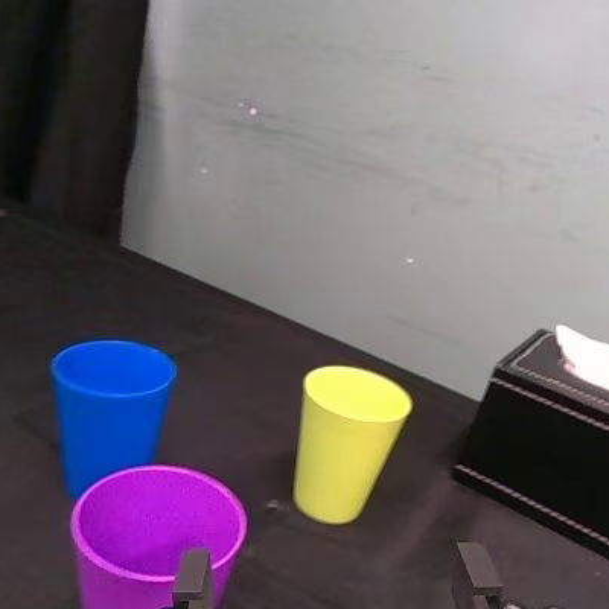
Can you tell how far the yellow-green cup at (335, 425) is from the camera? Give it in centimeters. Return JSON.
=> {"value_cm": 33.1}
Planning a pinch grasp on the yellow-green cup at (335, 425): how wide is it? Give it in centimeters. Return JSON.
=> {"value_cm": 5.3}
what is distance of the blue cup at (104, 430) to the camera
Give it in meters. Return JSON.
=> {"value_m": 0.306}
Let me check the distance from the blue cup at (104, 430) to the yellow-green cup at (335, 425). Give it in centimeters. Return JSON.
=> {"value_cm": 12.2}
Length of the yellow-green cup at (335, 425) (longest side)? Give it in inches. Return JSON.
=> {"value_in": 3.7}
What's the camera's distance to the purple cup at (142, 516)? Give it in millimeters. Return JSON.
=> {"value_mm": 259}
